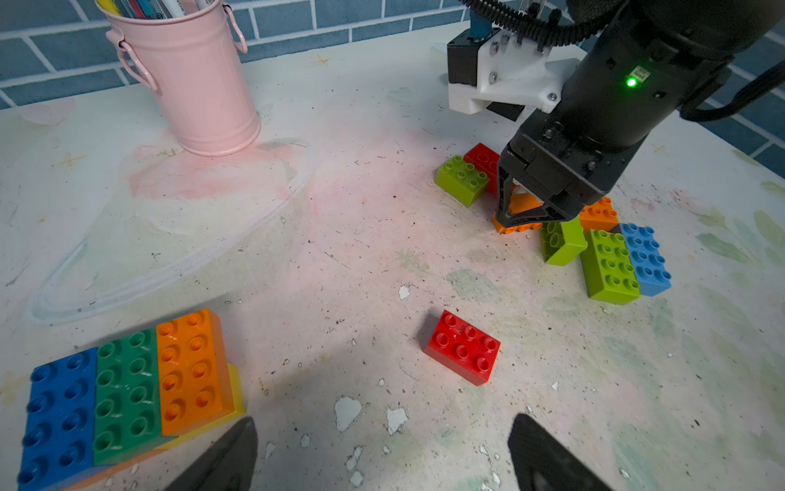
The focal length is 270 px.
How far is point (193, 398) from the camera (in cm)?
15.9
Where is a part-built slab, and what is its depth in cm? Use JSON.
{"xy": [127, 391], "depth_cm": 16.0}
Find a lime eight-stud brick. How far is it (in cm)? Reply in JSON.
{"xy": [610, 264], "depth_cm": 24.6}
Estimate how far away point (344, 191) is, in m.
0.292
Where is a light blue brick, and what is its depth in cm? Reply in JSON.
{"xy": [644, 258], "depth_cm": 25.1}
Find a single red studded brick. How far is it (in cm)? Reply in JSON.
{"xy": [463, 346], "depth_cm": 20.0}
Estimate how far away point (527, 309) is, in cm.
24.3
